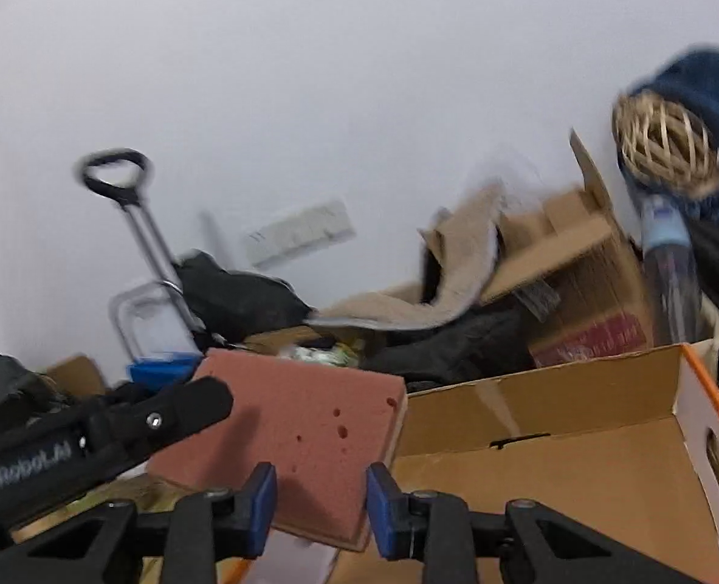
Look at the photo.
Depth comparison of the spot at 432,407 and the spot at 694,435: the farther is the spot at 432,407.
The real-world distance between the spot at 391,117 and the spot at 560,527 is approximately 87.1cm.
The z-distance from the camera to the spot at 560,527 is 7.4cm.
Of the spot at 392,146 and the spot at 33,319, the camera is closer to the spot at 392,146.
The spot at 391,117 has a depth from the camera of 85.2cm.
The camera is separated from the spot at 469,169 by 84.7cm.
